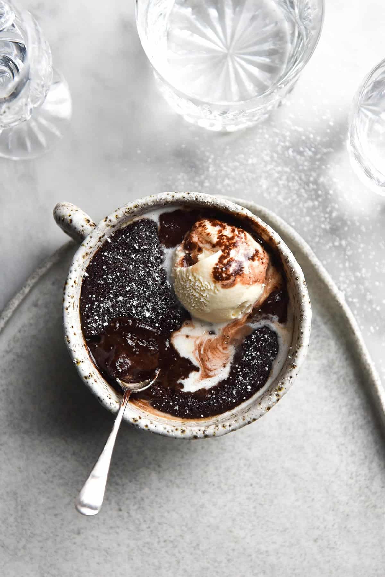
distance the scoop of vanilla ice cream at (218, 272) to the speckled ceramic mug at (80, 346) (cm): 7
the mug handle at (73, 221) depth estimate (cm): 40
the chocolate mug cake span across (cm): 11
gripper opening for the speckled ceramic mug (cm): 11
object width the scoop of vanilla ice cream (cm): 5
estimated 3D distance, the silver spoon at (104, 461) to the chocolate mug cake at (190, 311) (cm): 8
